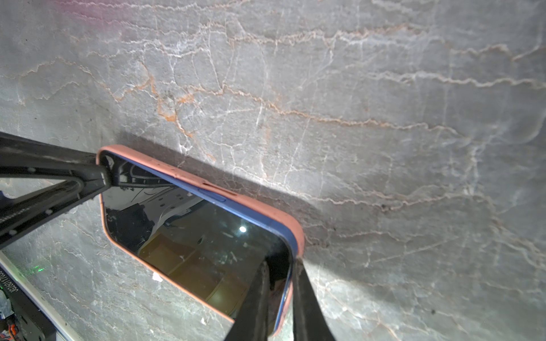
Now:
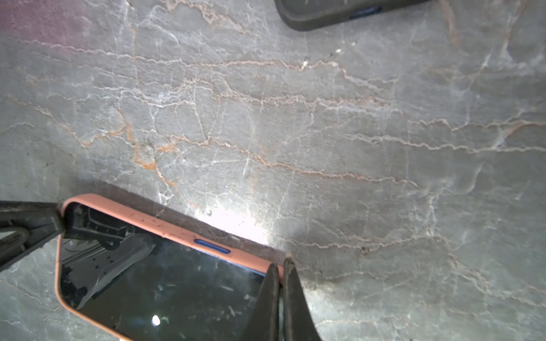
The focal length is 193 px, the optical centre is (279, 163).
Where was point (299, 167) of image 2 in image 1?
[315, 114]
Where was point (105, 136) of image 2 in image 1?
[133, 90]
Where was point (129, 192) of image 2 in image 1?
[155, 144]
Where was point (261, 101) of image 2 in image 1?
[275, 42]
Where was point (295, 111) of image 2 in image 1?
[312, 50]
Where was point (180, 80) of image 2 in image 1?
[195, 26]
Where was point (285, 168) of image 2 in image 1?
[299, 116]
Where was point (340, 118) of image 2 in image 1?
[364, 54]
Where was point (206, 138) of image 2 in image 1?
[221, 87]
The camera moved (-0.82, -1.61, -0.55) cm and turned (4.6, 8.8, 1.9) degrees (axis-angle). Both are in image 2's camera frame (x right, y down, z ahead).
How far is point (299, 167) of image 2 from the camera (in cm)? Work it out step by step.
Match in image 1: (315, 114)
Lens distortion: small
With the camera's turn undone = (315, 114) rotated by (-4.6, -8.8, -1.9) degrees = (283, 130)
Shift in y = 130 - 167 = -37 px
Pixels from centre = 130 - 163 = -33 px
Depth = (focal length * move down - pixels from centre * move ahead) / shift = (193 * (-1.61) - (-33) * (-0.55)) / (-37) = (-310.73 - 18.15) / (-37) = -328.88 / (-37) = 8.9 cm
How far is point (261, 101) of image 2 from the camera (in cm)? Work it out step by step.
Match in image 1: (275, 42)
Lens distortion: small, but non-square pixels can throw off triangulation
Depth ~ 9.8 cm
